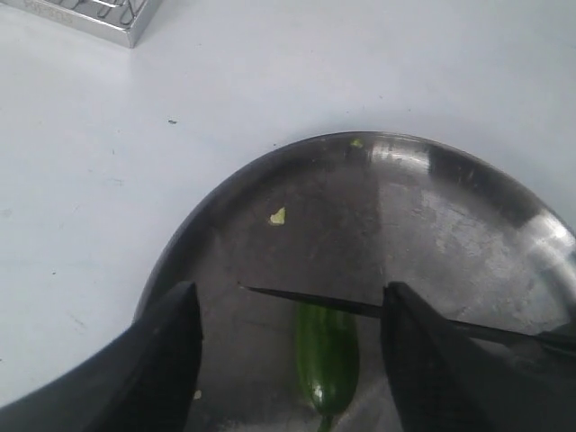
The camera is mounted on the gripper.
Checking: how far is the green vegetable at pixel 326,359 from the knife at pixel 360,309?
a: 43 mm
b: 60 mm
a
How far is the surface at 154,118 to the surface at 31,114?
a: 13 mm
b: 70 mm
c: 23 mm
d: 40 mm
b
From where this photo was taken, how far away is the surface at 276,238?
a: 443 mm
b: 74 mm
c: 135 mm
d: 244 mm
d
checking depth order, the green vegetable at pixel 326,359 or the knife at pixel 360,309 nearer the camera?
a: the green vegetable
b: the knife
a
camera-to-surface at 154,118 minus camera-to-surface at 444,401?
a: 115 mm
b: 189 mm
b
